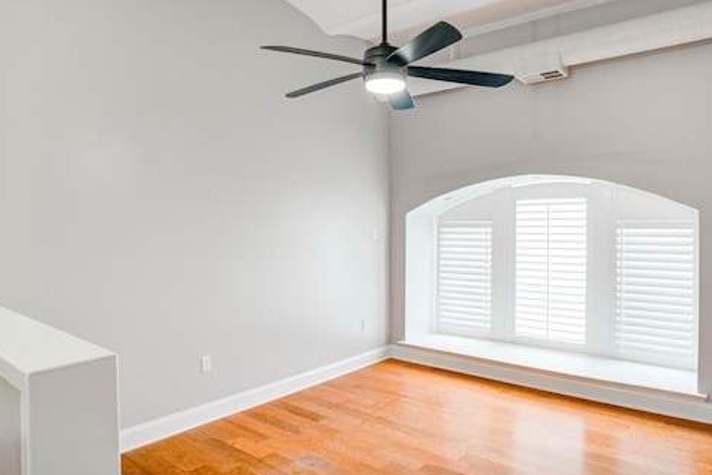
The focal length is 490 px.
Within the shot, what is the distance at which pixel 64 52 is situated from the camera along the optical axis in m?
3.07

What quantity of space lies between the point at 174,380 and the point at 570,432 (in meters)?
2.87

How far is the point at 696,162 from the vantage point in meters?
3.58

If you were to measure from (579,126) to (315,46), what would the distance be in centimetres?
254

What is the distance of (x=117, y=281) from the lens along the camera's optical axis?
11.0 ft

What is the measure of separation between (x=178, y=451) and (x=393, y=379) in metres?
2.10

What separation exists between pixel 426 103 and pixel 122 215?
317cm

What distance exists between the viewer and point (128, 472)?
3.11 metres

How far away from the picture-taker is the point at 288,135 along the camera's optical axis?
4371mm

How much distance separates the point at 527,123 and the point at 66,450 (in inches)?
168

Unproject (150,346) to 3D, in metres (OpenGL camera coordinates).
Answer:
(-1.41, -0.75, -3.53)

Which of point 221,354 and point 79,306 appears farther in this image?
point 221,354

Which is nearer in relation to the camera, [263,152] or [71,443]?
[71,443]

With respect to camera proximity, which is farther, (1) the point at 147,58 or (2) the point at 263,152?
(2) the point at 263,152

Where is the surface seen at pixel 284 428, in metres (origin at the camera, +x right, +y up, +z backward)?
(-0.52, -1.40, -3.70)

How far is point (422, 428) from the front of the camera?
11.9 ft

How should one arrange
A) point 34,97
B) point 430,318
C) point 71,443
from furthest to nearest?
point 430,318
point 34,97
point 71,443

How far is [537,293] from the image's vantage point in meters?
5.12

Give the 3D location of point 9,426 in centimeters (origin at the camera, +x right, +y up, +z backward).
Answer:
(-79, -43, -119)

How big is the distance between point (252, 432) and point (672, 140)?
387 centimetres

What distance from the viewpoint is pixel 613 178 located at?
3968mm

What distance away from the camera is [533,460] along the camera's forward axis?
3086mm

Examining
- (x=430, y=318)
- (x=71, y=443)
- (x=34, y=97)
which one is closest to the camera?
(x=71, y=443)
